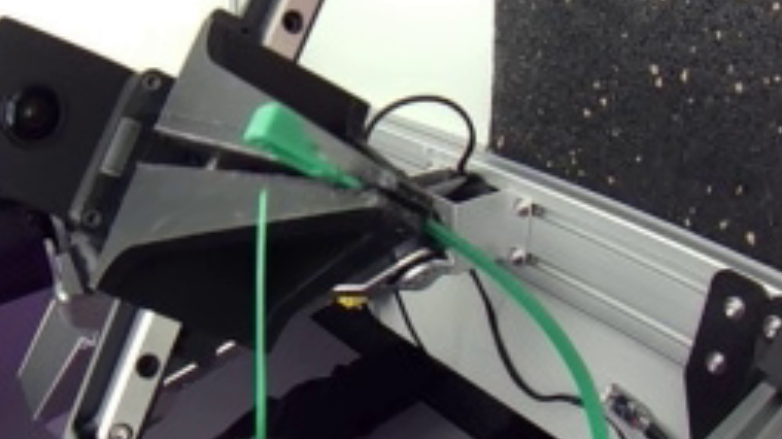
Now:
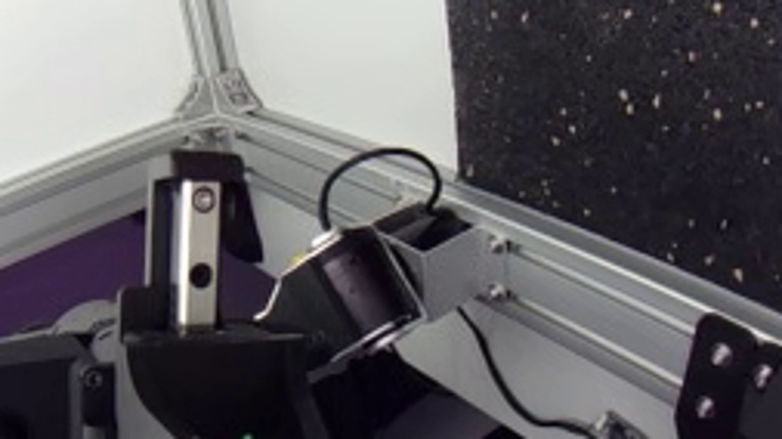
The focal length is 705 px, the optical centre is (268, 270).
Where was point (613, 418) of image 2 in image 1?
[617, 391]
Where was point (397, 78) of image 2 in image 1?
[438, 46]
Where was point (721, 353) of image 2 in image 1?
[734, 307]
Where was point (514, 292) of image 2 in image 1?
[534, 255]
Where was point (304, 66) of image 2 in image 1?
[344, 43]
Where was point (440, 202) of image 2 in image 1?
[469, 166]
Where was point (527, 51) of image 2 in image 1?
[567, 28]
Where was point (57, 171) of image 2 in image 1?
hidden
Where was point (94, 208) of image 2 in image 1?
hidden
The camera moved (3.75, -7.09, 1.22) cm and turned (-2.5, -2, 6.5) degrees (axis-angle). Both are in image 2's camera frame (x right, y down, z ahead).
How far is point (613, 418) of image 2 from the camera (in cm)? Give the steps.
Match in image 1: (617, 391)
Lens distortion: too large to triangulate
Estimated depth: about 47.5 cm
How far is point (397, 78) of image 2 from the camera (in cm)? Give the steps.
Match in image 1: (438, 46)
Lens distortion: too large to triangulate
Estimated depth: about 54.8 cm
